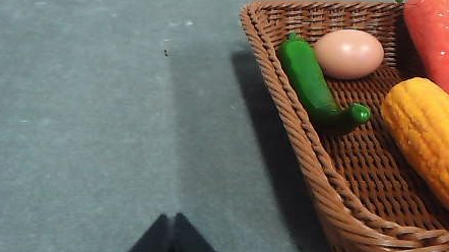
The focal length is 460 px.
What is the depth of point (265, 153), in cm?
34.9
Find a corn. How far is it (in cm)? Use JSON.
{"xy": [441, 146], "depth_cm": 27.4}
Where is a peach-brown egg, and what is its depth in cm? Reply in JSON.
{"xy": [347, 54], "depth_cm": 39.5}
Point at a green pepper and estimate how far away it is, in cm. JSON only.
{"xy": [312, 79], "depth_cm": 36.1}
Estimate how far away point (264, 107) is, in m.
0.403
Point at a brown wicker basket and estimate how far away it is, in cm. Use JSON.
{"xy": [302, 146], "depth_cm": 24.9}
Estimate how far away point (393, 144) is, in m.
0.341
